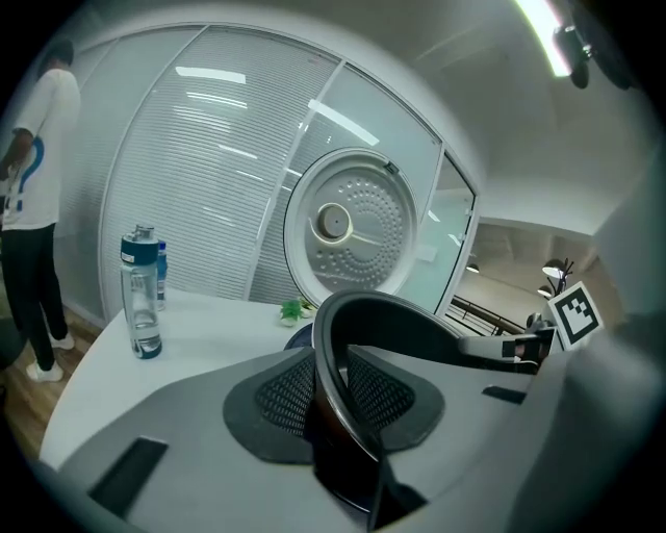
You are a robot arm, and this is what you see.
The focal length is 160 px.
**From the camera's point of view, is the surface at (x=220, y=264) more than 360 millimeters away?**
yep

**closer one? the surface at (x=476, y=243) / the surface at (x=417, y=148)**
the surface at (x=417, y=148)

**Along the viewing direction, how far away is the surface at (x=387, y=246)? No need to be exact.**
276 millimeters

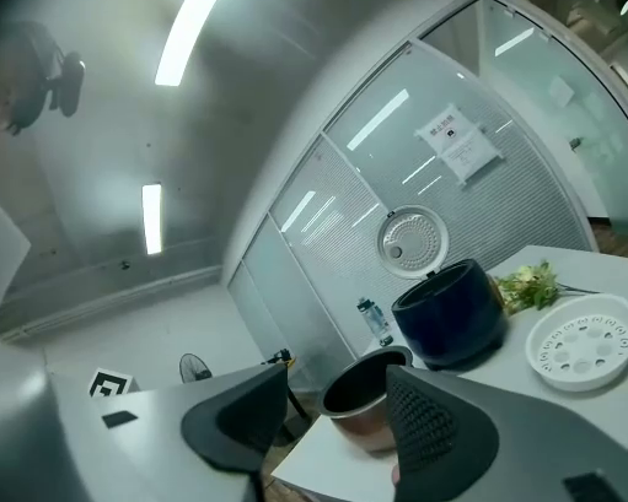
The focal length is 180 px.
**From the camera's point of view, is the surface at (x=393, y=161) more than 2000 millimeters away?**
nope

**closer one? the surface at (x=333, y=248) / the surface at (x=447, y=293)**
the surface at (x=447, y=293)

**Along the viewing direction, how far away is the surface at (x=364, y=328)? No need to be exact.**
1600 millimeters

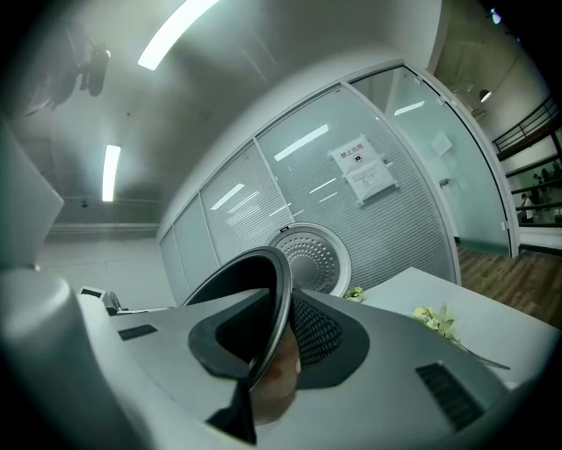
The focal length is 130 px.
**From the camera's point of view, is the surface at (x=261, y=179) more than 1900 millimeters away?**
nope

**closer one? the surface at (x=252, y=214) / the surface at (x=338, y=308)**
the surface at (x=338, y=308)

**Along the viewing direction, how far away is the surface at (x=341, y=306)? No need to be exact.**
71 millimeters

